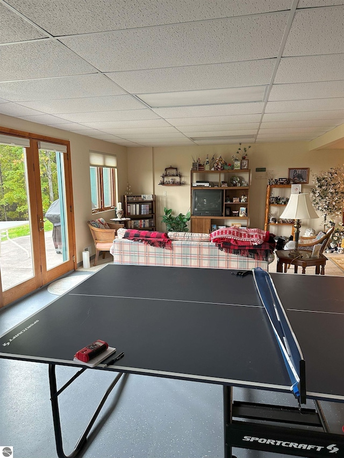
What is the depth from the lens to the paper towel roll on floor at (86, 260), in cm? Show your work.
Edge pixels: (85, 250), (86, 269)
True span across the view ≈ 33.0 cm
Span in the image = √((86 − 85)² + (269 − 250)²) = 19 px
Focal length ≈ 300 px
Distance = focal length × true span ÷ span in the image = 300 × 33.0 ÷ 19 = 521.1 cm
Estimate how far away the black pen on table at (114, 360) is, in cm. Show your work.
Edge pixels: (103, 367), (124, 353)
True span across the view ≈ 11.1 cm
Span in the image = √((124 − 103)² + (367 − 353)²) = 25 px
Distance = focal length × true span ÷ span in the image = 300 × 11.1 ÷ 25 = 133.2 cm
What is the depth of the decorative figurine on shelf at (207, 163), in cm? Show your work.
Edge pixels: (207, 154), (207, 170)
True span across the view ≈ 38.7 cm
Span in the image = 170 − 154 = 16 px
Distance = focal length × true span ÷ span in the image = 300 × 38.7 ÷ 16 = 725.6 cm
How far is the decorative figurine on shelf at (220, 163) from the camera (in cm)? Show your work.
Edge pixels: (219, 155), (219, 170)
True span across the view ≈ 34.5 cm
Span in the image = 170 − 155 = 15 px
Distance = focal length × true span ÷ span in the image = 300 × 34.5 ÷ 15 = 690.0 cm
